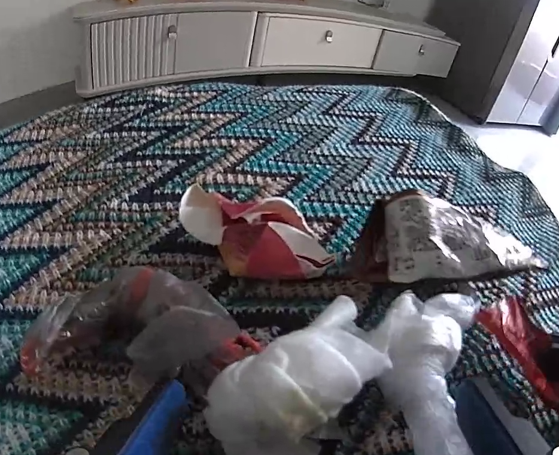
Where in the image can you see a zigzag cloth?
(28, 209)

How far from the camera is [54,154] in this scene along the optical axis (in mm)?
212

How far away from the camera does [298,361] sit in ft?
0.32

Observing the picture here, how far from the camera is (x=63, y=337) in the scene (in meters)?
0.11

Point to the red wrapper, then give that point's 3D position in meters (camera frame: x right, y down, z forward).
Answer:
[519, 341], at (0.099, 0.045, 0.124)

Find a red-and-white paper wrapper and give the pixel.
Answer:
(261, 239)

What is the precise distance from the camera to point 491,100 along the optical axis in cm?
164.9

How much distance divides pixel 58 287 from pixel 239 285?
86mm

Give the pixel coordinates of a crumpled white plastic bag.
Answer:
(291, 401)

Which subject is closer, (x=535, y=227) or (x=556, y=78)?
(x=535, y=227)

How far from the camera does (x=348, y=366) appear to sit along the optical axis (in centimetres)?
10.2

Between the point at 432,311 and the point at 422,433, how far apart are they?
4.8 centimetres

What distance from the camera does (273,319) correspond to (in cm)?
15.1

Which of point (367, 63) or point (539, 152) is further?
point (539, 152)

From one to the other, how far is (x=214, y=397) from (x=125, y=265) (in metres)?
0.09

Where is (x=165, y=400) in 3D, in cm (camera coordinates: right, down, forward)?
(-3.5, 4.9, 9.6)

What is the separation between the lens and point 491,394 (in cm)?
8.5

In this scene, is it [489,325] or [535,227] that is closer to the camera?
[489,325]

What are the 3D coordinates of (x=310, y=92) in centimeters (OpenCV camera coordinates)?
(2.6, -12.5, 32.5)

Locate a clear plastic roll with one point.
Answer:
(441, 413)

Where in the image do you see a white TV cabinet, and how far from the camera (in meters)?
[267,41], 1.281 meters

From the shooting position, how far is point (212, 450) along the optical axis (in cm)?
10.8

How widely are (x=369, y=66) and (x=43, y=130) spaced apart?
1610mm
